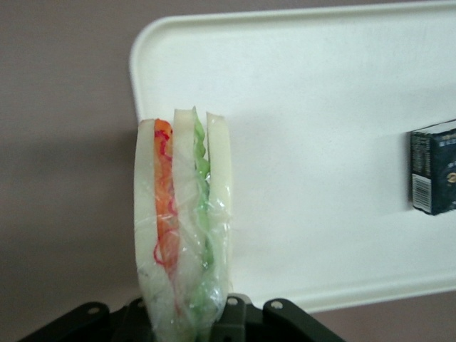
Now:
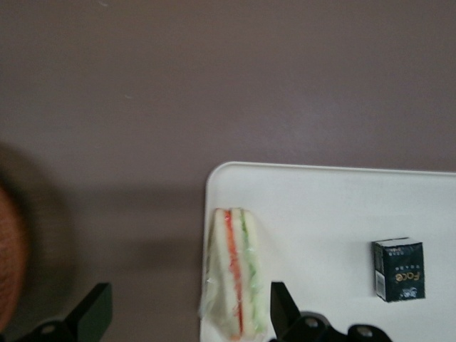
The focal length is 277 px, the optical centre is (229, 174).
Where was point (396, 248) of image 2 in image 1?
[451, 133]
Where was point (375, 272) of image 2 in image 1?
[413, 176]
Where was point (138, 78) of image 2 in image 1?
out of view
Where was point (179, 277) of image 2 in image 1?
[120, 228]
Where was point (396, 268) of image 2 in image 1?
[449, 165]
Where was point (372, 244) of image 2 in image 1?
[409, 135]
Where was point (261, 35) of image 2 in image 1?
out of view
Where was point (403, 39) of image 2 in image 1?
out of view
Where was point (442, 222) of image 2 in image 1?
out of view
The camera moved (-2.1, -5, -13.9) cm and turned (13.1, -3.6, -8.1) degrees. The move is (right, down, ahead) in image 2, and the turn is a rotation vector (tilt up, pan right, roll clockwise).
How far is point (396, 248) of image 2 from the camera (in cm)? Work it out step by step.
Same point in image 1: (451, 133)
Lens distortion: small
Without the rotation = (451, 133) rotated by (-13.1, 3.6, 8.1) degrees = (482, 231)
Parallax in x = 482 - 396 = 86 px
Pixels from centre = 482 - 229 = 253 px
Depth = (focal length × move right - pixels from centre × move ahead) / parallax = (277 × (-2.1) - 253 × (-13.9)) / 86 = (-581.7 - (-3516.7)) / 86 = 2935 / 86 = 34.1 cm
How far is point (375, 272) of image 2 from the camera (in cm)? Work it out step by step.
Same point in image 1: (413, 176)
Lens distortion: small
Without the rotation = (413, 176) rotated by (-13.1, 3.6, 8.1) degrees = (440, 272)
Parallax in x = 440 - 375 = 65 px
Pixels from centre = 440 - 229 = 211 px
Depth = (focal length × move right - pixels from centre × move ahead) / parallax = (277 × (-2.1) - 211 × (-13.9)) / 65 = (-581.7 - (-2932.9)) / 65 = 2351.2 / 65 = 36.2 cm
